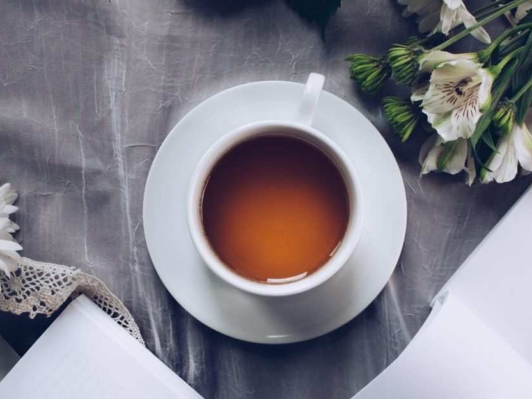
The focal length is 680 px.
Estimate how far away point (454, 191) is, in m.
0.413
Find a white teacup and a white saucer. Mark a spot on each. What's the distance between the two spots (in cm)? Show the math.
White teacup: pixel (279, 130), depth ≈ 36.2 cm
White saucer: pixel (250, 305), depth ≈ 39.1 cm
Gap in the image plane ≈ 9.8 cm
Depth gap = 39.1 - 36.2 = 2.9 cm
Total distance = sqrt(gap in the image plane^2 + depth gap^2) = sqrt(9.8^2 + 2.9^2) = 10.2 cm
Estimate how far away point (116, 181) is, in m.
0.415
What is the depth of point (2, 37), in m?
0.414
